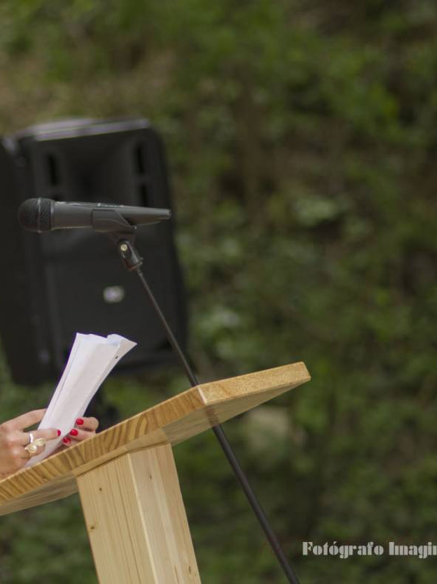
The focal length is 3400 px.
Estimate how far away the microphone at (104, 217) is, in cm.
522.2
